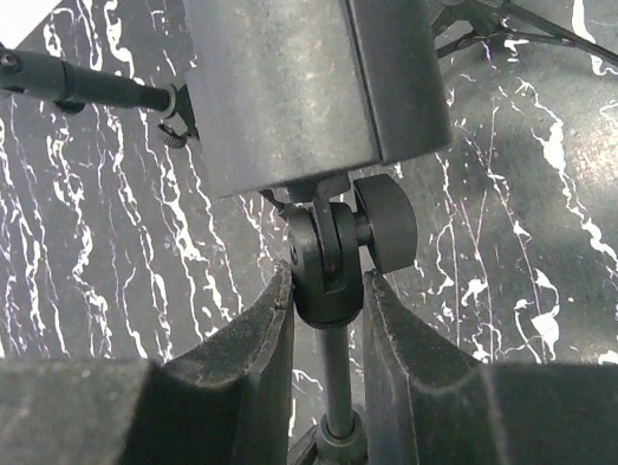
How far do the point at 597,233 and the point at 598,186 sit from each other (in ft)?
0.090

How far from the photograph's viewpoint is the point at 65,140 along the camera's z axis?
53.9 cm

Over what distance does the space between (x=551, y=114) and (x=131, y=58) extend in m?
0.393

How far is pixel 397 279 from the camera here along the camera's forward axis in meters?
0.330

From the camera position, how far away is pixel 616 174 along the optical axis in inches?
9.88

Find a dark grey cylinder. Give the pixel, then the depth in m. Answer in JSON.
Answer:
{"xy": [312, 51], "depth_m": 0.094}

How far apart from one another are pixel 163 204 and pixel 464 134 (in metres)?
0.294

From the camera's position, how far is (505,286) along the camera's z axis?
11.41 inches

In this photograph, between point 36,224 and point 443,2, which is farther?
point 36,224

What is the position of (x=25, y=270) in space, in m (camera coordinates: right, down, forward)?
(-0.361, 0.048, 0.608)

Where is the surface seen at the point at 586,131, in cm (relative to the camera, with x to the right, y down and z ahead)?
(16.1, -5.8, 25.7)

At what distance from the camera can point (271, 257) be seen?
391 mm

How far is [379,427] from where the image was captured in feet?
0.303

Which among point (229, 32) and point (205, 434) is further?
point (229, 32)

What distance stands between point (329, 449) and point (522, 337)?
0.154 metres

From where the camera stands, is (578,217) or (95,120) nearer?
(578,217)

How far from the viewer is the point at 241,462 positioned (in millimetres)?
61

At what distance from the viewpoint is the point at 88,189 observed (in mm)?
523
